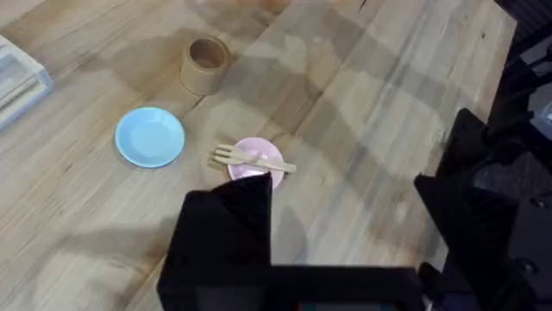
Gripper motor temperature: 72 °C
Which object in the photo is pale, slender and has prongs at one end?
It is a fork.
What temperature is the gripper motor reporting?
The gripper motor is reporting 72 °C.
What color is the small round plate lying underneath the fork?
The plate under the fork is pink.
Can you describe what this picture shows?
A wooden table holds two small plates, a fork and a tan cup-like container, with dark gripper parts visible at the bottom and right.
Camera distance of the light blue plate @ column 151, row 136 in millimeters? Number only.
394
